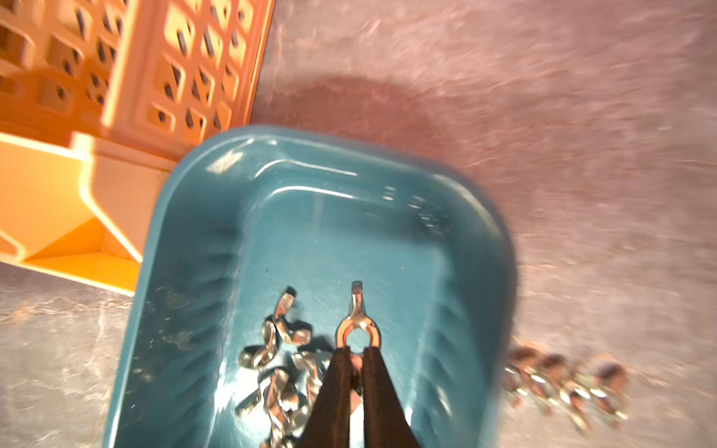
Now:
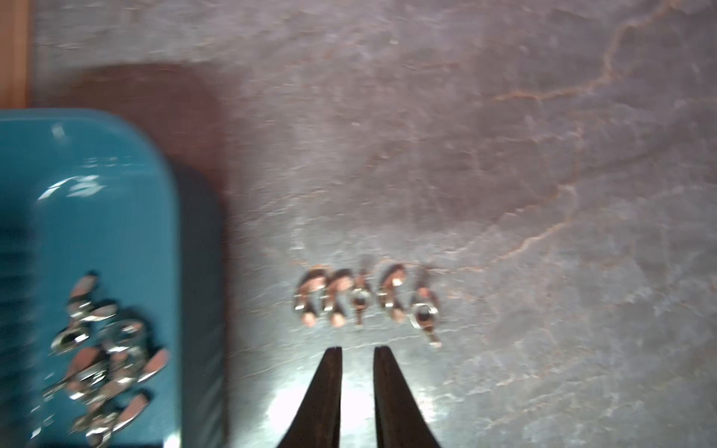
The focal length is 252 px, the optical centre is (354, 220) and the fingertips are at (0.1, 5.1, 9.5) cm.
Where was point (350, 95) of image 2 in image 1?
[602, 173]
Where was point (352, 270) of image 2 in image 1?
[567, 358]
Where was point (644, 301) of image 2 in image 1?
out of view
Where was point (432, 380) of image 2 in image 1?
out of view
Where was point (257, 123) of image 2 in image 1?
[495, 177]
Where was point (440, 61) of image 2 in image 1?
[712, 162]
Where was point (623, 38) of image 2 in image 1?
out of view
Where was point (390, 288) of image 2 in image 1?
[611, 390]
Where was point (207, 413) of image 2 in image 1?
out of view
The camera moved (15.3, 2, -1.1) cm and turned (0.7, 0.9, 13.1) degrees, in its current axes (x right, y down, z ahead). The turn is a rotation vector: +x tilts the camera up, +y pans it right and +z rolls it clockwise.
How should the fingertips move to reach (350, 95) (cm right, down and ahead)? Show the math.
Same point in image 1: (602, 173)
Lens distortion: small
With the camera's turn undone = (602, 173) rotated by (-0.7, -0.9, -13.1) degrees = (577, 123)
Parallax in x = 577 - 350 = 227 px
Pixels from centre = 577 - 354 = 223 px
Depth = (focal length · move right - pixels from centre · move ahead) / parallax = (252 · 15.3 - 223 · (-1.1)) / 227 = (3855.6 - (-245.3)) / 227 = 4100.9 / 227 = 18.1 cm
Right of the camera ≈ -0.3 cm
Down from the camera ≈ -8.3 cm
Offset = (right, down, depth) - fingertips = (-0.3, -8.3, 18.1) - (0.1, 5.1, 9.5) = (-0.4, -13.4, 8.6) cm
Is that point where the fingertips would close? no
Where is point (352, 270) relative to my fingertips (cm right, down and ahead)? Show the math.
Same point in image 1: (567, 358)
Lens distortion: small
With the camera's turn undone = (567, 358) rotated by (-0.7, -0.9, -13.1) degrees = (587, 309)
Parallax in x = 587 - 352 = 235 px
Pixels from centre = 587 - 354 = 233 px
Depth = (focal length · move right - pixels from centre · move ahead) / parallax = (252 · 15.3 - 233 · (-1.1)) / 235 = (3855.6 - (-256.3)) / 235 = 4111.9 / 235 = 17.5 cm
Right of the camera ≈ -0.1 cm
Down from the camera ≈ 3.2 cm
Offset = (right, down, depth) - fingertips = (-0.1, 3.2, 17.5) - (0.1, 5.1, 9.5) = (-0.2, -1.9, 8.0) cm
Is that point where the fingertips would close? no
